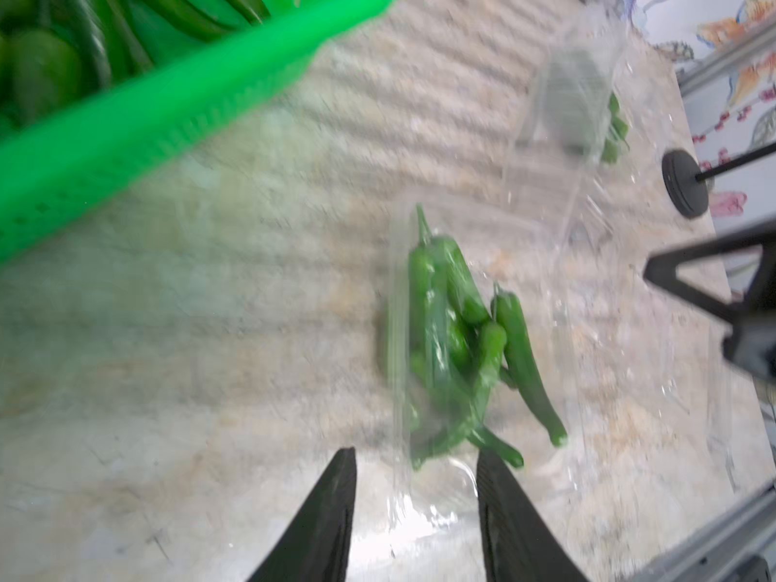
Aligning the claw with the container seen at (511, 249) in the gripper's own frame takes 8.8 cm right and 2.4 cm down.
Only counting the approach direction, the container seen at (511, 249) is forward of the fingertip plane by 22.6 cm.
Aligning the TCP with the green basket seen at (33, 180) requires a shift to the left.
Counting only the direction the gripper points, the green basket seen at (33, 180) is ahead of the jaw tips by 2.8 cm.
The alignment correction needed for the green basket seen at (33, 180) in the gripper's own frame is 10.4 cm left and 7.2 cm up.
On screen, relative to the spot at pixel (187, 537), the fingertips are higher.
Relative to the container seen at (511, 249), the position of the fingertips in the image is lower.
